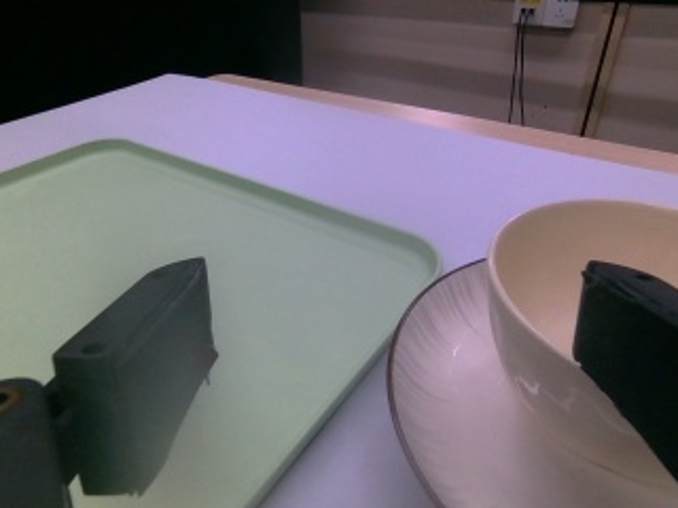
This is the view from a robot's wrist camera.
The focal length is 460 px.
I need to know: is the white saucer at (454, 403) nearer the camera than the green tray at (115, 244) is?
yes
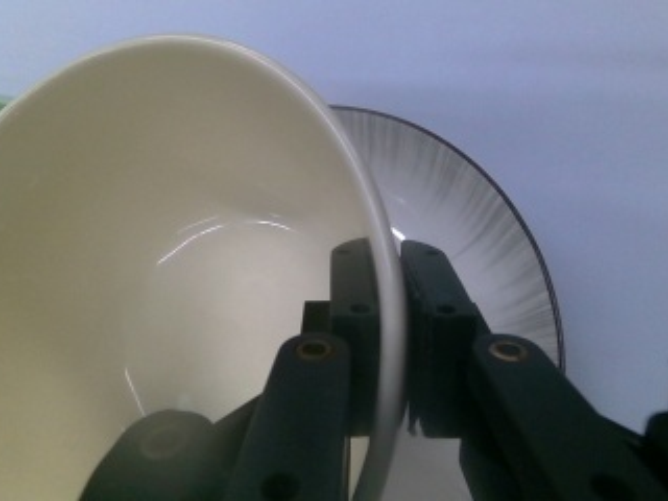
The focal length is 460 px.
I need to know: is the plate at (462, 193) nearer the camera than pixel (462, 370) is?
no
